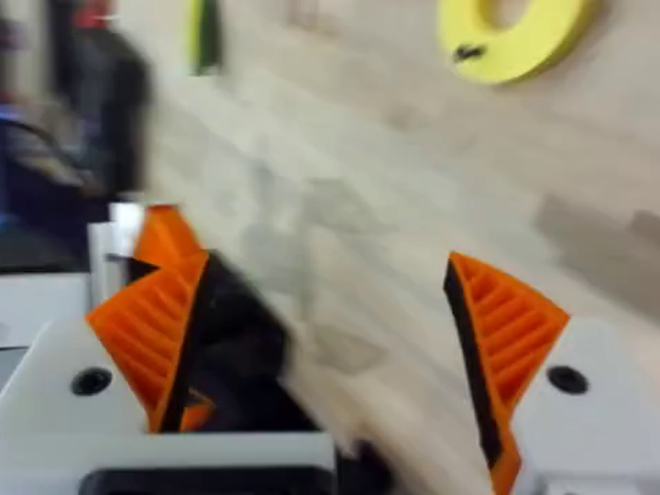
Q: Along the viewing direction, how far away is the spot at pixel 102,237?
A: 37.6 cm
Q: Along the viewing direction, how far away is the spot at pixel 351,19?
A: 39.7 cm
Q: Along the viewing direction, how far away is the spot at pixel 65,382?
A: 15.6 cm
Q: Along the viewing direction, how far away is the spot at pixel 267,70?
A: 50.1 cm
Q: Along the viewing direction, how far away is the spot at pixel 572,380?
A: 11.9 cm
